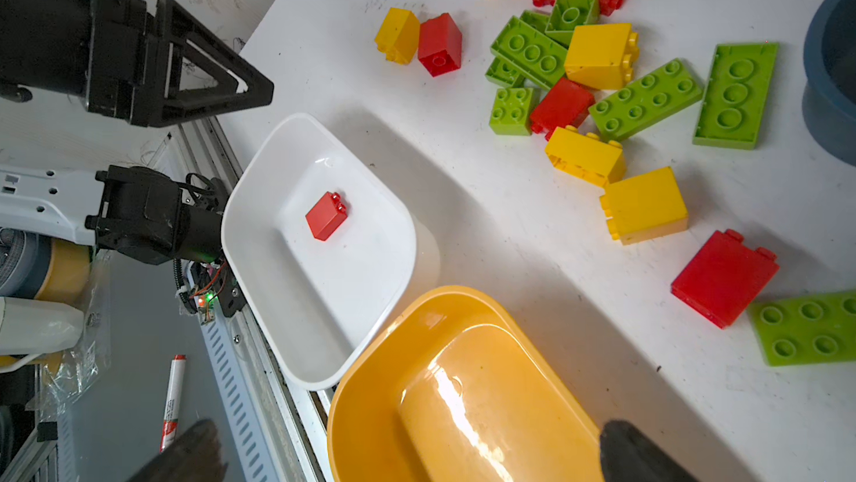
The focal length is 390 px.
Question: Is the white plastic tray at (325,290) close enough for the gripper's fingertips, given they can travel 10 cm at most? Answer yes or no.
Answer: No

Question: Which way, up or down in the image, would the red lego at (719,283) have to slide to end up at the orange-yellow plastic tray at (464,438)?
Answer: down

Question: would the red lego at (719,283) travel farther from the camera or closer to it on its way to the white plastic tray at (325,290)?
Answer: farther

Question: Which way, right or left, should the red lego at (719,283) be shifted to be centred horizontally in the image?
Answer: left

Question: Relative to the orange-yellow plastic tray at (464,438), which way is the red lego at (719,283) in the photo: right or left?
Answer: right

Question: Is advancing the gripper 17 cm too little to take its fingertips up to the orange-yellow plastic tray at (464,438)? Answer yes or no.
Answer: No

